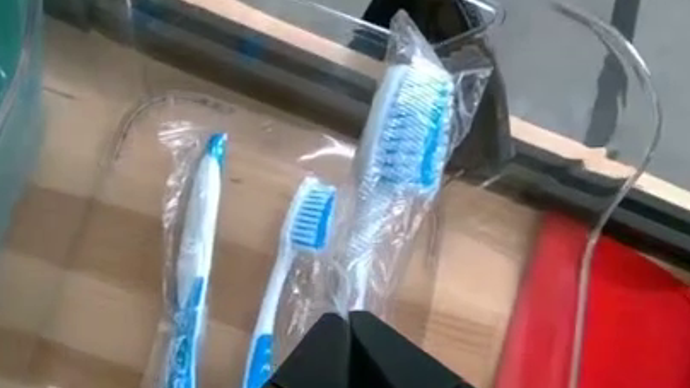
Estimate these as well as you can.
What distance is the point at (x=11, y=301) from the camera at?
18.7 centimetres
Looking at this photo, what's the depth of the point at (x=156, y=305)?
20.2 centimetres
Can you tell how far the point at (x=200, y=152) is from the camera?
22.0 centimetres
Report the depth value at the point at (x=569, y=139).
24.9 centimetres
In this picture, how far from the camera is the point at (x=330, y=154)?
23.7 centimetres
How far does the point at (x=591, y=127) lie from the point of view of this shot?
25.4 centimetres
